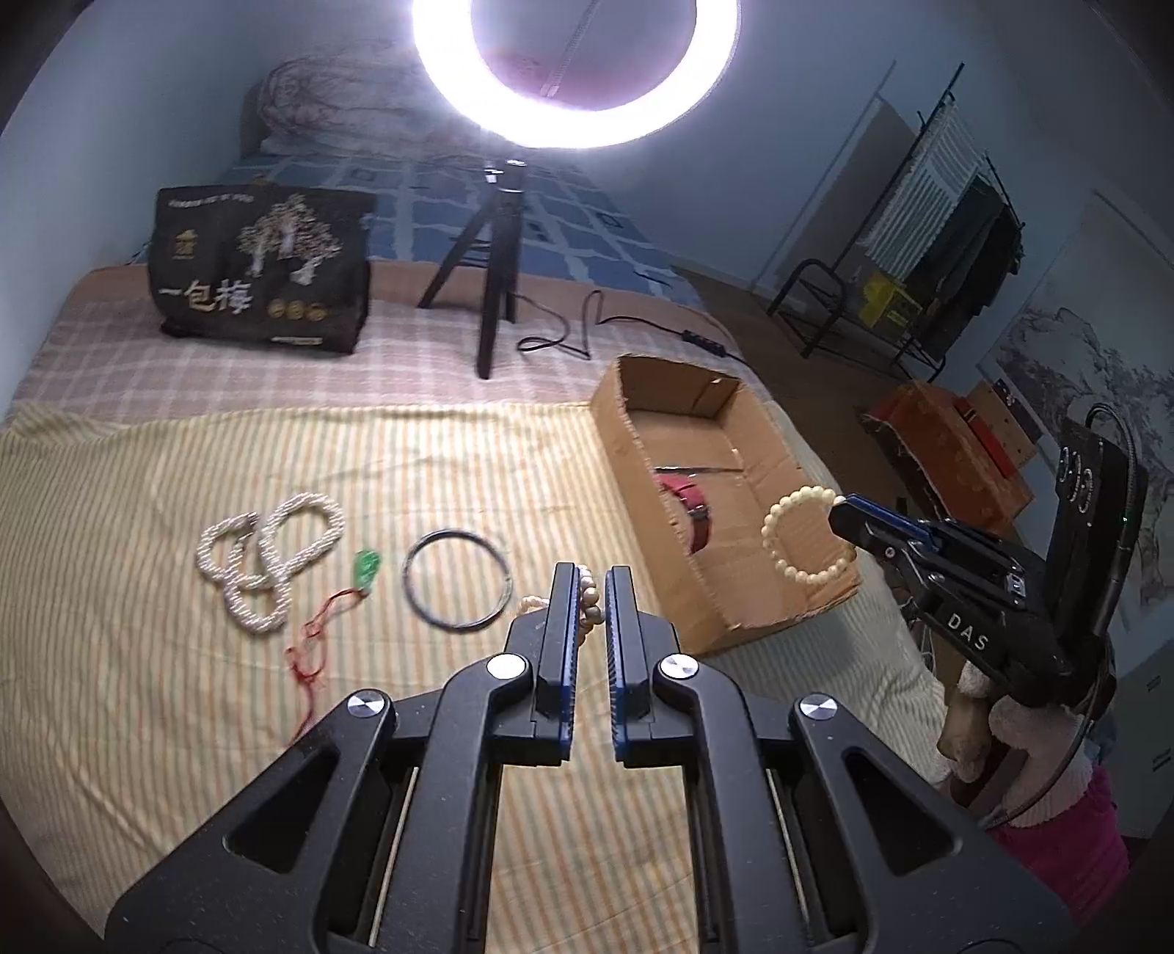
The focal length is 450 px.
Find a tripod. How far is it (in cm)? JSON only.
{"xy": [503, 210], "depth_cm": 35.1}
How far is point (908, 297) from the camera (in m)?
1.768
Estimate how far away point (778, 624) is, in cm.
27.5
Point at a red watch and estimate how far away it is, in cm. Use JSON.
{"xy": [679, 485], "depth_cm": 32.7}
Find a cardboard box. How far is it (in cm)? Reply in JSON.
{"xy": [658, 412], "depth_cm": 47.1}
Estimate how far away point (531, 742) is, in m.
0.062
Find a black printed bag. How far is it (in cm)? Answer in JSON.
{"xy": [246, 263], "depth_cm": 27.7}
